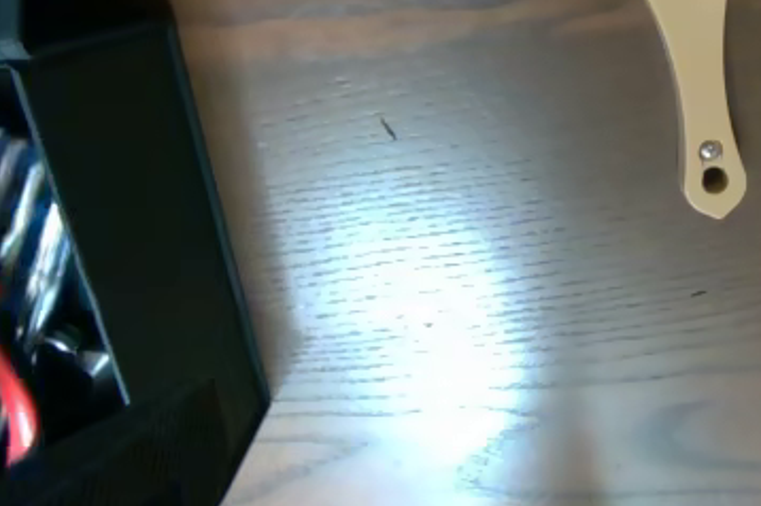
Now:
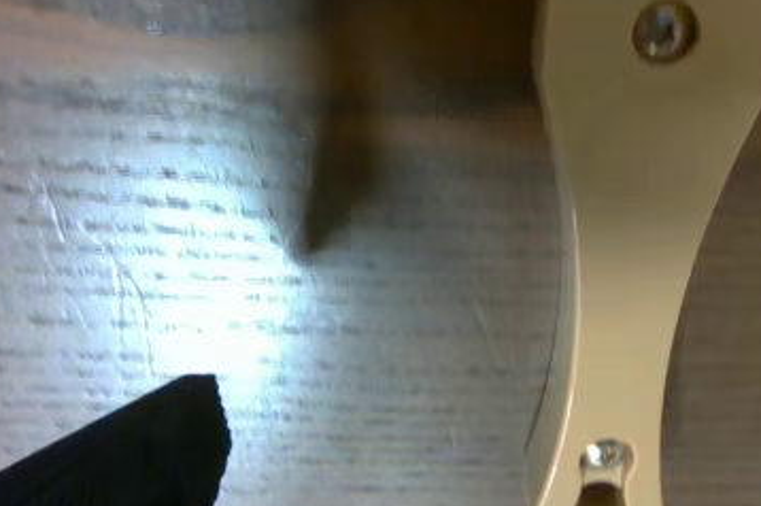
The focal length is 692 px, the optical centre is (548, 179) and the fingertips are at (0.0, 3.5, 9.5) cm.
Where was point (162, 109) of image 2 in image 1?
[498, 38]
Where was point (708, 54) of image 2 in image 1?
out of view
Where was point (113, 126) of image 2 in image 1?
[480, 51]
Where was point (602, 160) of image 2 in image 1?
[673, 13]
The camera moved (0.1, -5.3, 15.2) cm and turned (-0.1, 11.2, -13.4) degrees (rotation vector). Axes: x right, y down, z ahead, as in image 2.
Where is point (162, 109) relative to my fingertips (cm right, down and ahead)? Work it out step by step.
Same point in image 1: (498, 38)
Lens distortion: small
Corrected for the turn = (498, 38) rotated by (0.1, -11.2, 13.4) degrees = (395, 9)
Parallax in x = 395 - 162 = 233 px
Pixels from centre = 395 - 548 = -153 px
Depth = (focal length * move right - pixels from centre * move ahead) / parallax = (692 * 0.1 - (-153) * 15.2) / 233 = (69.2 - (-2325.6)) / 233 = 2394.8 / 233 = 10.3 cm
Right of the camera = (x - centre x) * depth / focal length = (162 - 548) * 10.3 / 692 = -5.7 cm
Down from the camera = (y - centre y) * depth / focal length = (109 - 179) * 10.3 / 692 = -1.0 cm
Offset = (right, down, depth) - fingertips = (-5.7, -1.0, 10.3) - (0.0, 3.5, 9.5) = (-5.7, -4.5, 0.8) cm
Would the fingertips close on that exact spot? no
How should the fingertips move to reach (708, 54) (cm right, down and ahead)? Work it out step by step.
Same point in image 1: out of view, so can't triangulate
Depth by eye: about 9.6 cm
Right of the camera = (x - centre x) * depth / focal length = (708 - 548) * 9.6 / 692 = 2.2 cm
Down from the camera = (y - centre y) * depth / focal length = (54 - 179) * 9.6 / 692 = -1.7 cm
Offset = (right, down, depth) - fingertips = (2.2, -1.7, 9.6) - (0.0, 3.5, 9.5) = (2.2, -5.2, 0.1) cm
Would the fingertips close on that exact spot? no
